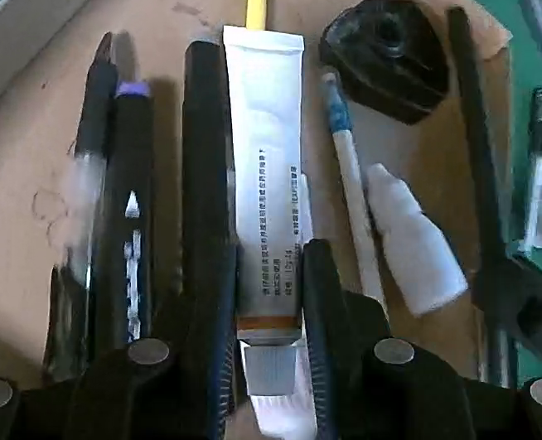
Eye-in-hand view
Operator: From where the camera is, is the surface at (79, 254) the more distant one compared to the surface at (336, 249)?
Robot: No.
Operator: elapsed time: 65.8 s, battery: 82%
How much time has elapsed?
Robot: The elapsed time is 65.8 s.
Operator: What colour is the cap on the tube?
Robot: The tube's cap is grey.
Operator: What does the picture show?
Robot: A gripper's dark fingers are around a white tube with a grey cap, above a box holding pens and other small items.
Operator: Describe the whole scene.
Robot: A white tube with small printed text lies between two dark gripper fingers. Around it in a brown box are several dark pens, a thin white pen with a blue end, a small white bottle and a round black object. A bit of green surface shows outside the box on the right.
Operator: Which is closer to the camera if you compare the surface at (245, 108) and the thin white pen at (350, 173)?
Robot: The surface at (245, 108).
